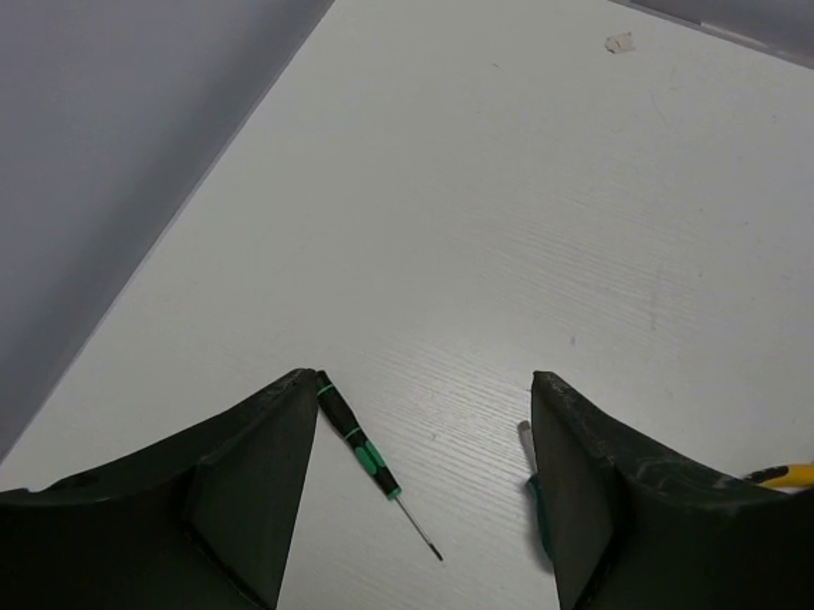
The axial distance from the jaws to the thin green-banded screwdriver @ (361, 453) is 8cm.
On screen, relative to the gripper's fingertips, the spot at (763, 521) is lower.
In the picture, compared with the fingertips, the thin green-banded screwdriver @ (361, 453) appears lower.
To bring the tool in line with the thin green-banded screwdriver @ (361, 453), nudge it left.
